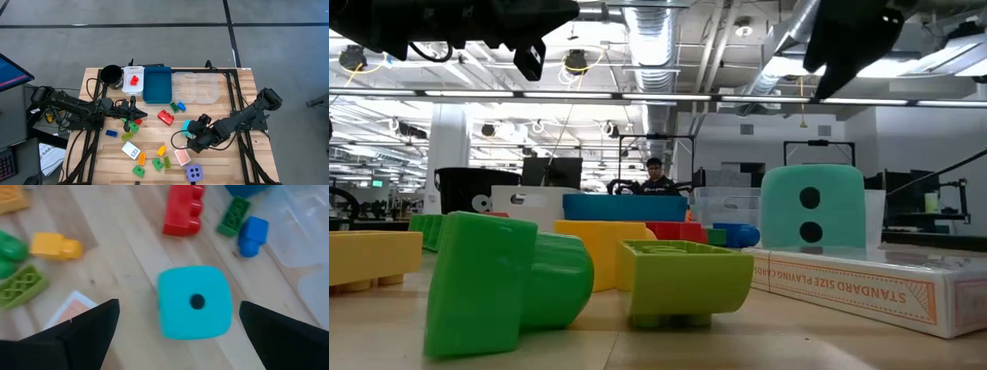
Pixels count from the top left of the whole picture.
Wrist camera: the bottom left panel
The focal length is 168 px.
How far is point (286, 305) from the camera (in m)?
0.273
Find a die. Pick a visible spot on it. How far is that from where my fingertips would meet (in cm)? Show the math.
Where the fingertips would meet: pixel (181, 306), depth ≈ 10.9 cm
Die: pixel (195, 302), depth ≈ 17.8 cm
Ahead = object depth − fingertip depth = 17.8 − 10.9 = 6.9 cm
Right of the fingertips ≈ 2.1 cm
Down from the fingertips ≈ 0.8 cm
Total distance = √(ahead² + right² + down²) = √(6.9² + 2.1² + 0.8²) = 7.3 cm
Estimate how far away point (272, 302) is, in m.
0.272
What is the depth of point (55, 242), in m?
0.231
